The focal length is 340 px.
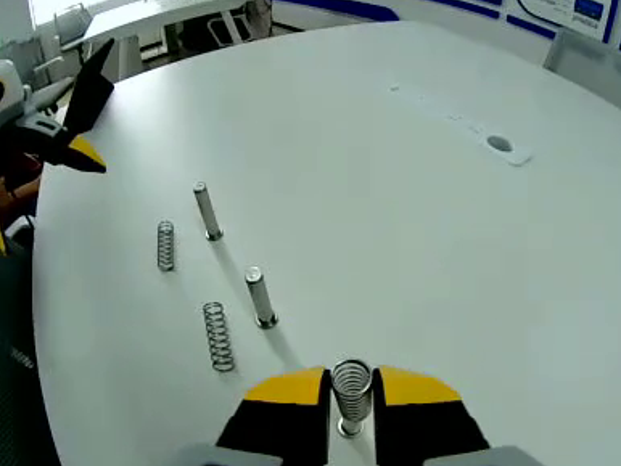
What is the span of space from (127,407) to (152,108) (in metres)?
0.497

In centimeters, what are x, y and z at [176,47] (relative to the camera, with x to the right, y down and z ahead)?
(-149.2, -191.4, 301.2)

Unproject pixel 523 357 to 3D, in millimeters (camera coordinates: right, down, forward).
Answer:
(157, 99, 208)

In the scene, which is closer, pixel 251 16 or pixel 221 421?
pixel 221 421

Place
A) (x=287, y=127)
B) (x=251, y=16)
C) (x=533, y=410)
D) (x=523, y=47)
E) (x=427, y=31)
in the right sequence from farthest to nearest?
(x=251, y=16)
(x=523, y=47)
(x=427, y=31)
(x=287, y=127)
(x=533, y=410)

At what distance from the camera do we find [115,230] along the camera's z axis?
32.0 cm

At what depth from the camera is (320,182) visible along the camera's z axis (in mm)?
360

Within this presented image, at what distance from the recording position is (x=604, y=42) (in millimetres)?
1113

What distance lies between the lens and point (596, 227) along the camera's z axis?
29.1cm

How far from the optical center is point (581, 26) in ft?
3.873

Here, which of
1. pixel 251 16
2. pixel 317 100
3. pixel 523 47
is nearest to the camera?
pixel 317 100

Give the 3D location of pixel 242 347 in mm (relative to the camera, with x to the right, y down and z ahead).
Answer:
(-51, 83, 233)

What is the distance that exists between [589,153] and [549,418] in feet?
1.491

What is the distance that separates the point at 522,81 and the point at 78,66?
457.5cm

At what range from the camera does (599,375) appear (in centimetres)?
18.1

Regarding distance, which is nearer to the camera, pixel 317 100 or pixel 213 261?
pixel 213 261

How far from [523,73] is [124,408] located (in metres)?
0.981

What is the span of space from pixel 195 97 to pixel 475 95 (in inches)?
20.04

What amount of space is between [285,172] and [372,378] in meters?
0.292

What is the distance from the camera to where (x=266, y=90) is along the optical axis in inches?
21.32

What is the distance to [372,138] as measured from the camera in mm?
418

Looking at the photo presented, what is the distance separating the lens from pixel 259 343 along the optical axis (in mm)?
236

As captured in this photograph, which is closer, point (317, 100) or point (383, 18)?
point (317, 100)
